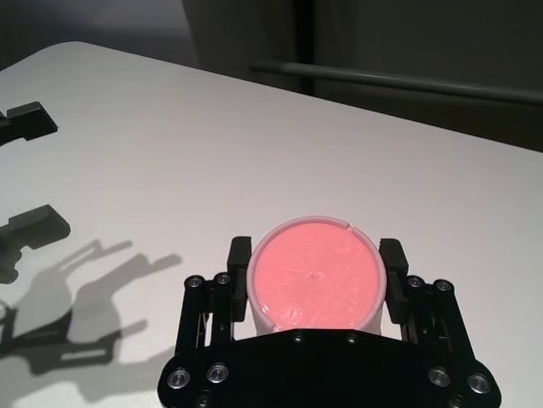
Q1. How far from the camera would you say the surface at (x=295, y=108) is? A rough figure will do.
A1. It's 0.46 m away.

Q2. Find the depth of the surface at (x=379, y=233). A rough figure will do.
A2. 0.32 m.

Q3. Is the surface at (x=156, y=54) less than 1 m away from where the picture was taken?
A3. Yep.

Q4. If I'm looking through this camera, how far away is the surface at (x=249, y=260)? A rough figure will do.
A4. 0.15 m from the camera.

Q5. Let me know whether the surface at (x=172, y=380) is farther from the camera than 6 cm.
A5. Yep.

